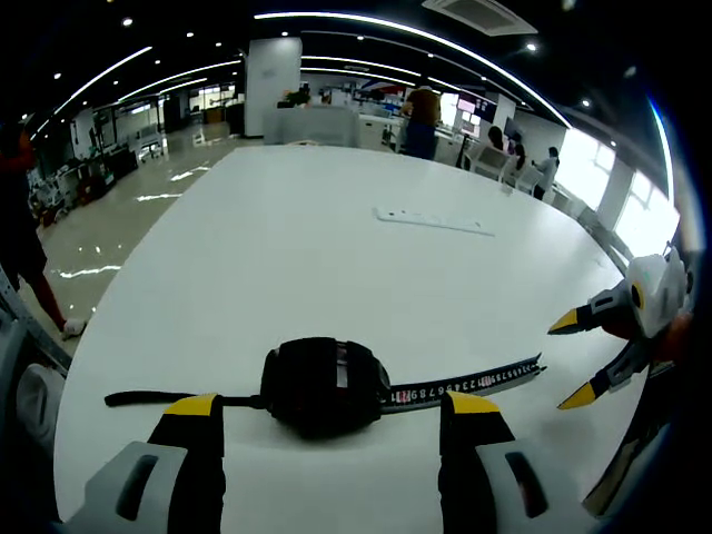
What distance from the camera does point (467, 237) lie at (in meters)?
0.434

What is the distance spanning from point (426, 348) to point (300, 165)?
60.2 cm

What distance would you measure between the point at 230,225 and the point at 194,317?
0.633ft

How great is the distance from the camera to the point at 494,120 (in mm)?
2842

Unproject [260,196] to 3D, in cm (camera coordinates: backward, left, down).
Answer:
(-44.8, 16.9, -18.0)

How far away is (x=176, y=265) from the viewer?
28.2cm

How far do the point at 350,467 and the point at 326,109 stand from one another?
3.827ft

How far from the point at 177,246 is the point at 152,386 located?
23.3 centimetres

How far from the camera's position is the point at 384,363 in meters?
0.223

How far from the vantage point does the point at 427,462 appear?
0.152 metres

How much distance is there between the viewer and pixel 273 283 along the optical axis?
11.06 inches

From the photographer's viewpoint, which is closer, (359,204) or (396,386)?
(396,386)

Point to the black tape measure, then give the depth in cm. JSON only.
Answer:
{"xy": [325, 384], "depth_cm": 12.2}

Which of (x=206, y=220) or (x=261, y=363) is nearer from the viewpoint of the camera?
(x=261, y=363)

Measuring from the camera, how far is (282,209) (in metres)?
0.413

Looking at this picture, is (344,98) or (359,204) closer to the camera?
(359,204)

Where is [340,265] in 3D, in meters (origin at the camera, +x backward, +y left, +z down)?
(-0.319, 0.002, -0.024)

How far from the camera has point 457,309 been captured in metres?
0.285
